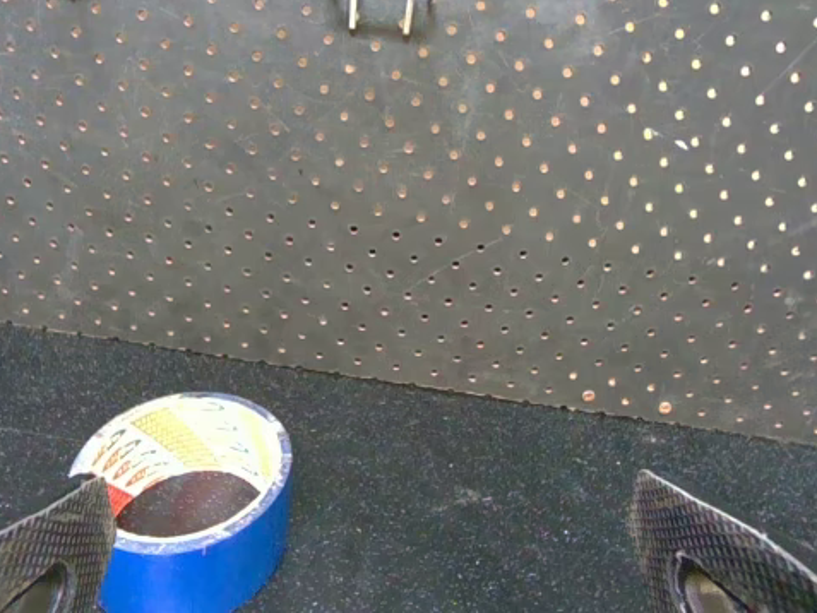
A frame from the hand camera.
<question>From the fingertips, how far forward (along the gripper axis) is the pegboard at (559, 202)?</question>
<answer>about 240 millimetres</answer>
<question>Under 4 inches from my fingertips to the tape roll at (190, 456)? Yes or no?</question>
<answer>no</answer>
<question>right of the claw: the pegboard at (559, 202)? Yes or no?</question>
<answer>yes</answer>
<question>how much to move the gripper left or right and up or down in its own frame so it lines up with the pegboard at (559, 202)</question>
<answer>right 102 millimetres, down 24 millimetres</answer>
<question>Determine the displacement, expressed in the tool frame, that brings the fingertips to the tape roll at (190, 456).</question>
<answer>left 96 millimetres, down 128 millimetres, forward 142 millimetres</answer>
